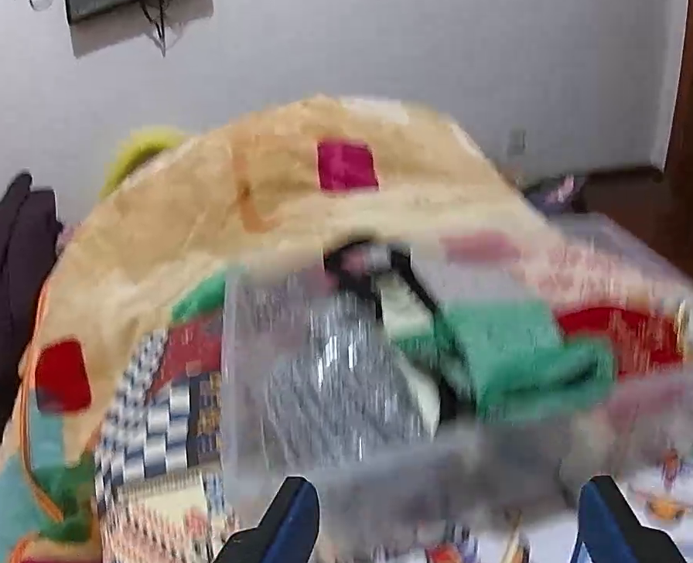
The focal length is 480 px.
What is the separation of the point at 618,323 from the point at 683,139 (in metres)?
2.198

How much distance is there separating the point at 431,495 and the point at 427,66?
5.106 ft

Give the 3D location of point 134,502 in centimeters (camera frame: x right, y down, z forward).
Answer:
(-12.6, 11.4, 22.7)

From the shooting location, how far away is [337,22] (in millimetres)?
1324

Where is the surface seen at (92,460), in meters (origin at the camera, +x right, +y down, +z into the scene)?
(-0.268, 0.162, 0.409)

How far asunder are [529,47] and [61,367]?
1728mm

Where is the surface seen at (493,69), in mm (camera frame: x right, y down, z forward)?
(482, -788, 1548)

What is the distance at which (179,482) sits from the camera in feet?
0.779

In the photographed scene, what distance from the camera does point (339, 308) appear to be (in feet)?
0.692

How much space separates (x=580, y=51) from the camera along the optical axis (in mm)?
1587

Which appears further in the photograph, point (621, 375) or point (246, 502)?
point (621, 375)

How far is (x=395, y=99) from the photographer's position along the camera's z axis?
59.58 inches

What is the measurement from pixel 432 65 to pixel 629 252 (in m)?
1.406

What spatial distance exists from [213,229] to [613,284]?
0.489 meters

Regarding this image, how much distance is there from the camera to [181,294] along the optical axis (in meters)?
0.537

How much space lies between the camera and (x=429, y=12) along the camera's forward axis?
1.376m

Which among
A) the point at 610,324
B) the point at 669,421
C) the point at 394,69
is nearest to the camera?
the point at 669,421

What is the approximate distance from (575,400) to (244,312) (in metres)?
0.165

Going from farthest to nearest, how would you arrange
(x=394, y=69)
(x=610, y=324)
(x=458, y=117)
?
(x=458, y=117) → (x=394, y=69) → (x=610, y=324)

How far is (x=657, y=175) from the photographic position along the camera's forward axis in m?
1.997

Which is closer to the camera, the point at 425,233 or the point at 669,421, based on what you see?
the point at 669,421

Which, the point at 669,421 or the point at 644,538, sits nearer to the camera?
the point at 644,538

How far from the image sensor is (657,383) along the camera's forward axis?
0.163 m
